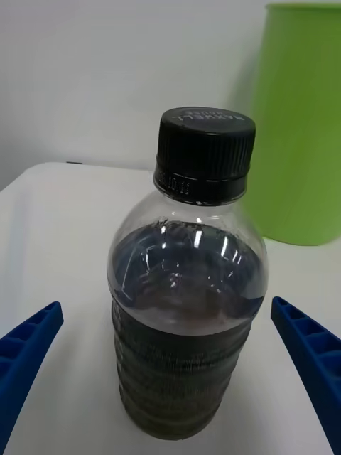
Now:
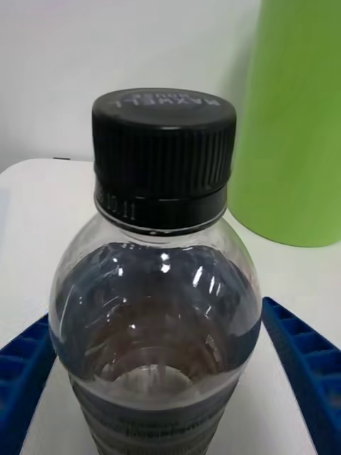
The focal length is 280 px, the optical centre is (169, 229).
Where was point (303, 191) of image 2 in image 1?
[300, 194]
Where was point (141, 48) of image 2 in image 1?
[152, 63]
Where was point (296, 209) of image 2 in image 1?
[294, 210]
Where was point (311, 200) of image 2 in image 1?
[307, 203]
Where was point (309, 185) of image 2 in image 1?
[306, 188]
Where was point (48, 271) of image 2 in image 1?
[70, 265]
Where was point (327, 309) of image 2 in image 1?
[322, 299]
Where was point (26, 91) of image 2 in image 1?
[43, 99]
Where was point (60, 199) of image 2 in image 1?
[75, 200]
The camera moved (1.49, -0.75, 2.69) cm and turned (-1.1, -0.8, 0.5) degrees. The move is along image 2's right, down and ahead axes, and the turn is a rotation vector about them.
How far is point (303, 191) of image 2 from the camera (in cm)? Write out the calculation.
In image 1: (300, 194)
Lens distortion: small
Without the rotation = (300, 194) rotated by (1.1, 0.8, -0.5) degrees = (305, 187)
Disparity in y = 187 - 191 = -4 px, too small to triangulate
Estimated depth ≈ 26.1 cm
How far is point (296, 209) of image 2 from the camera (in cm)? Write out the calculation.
In image 1: (294, 210)
Lens distortion: small
Without the rotation = (294, 210) rotated by (1.1, 0.8, -0.5) degrees = (299, 203)
Disparity in y = 203 - 209 = -6 px, too small to triangulate
Estimated depth ≈ 27.4 cm
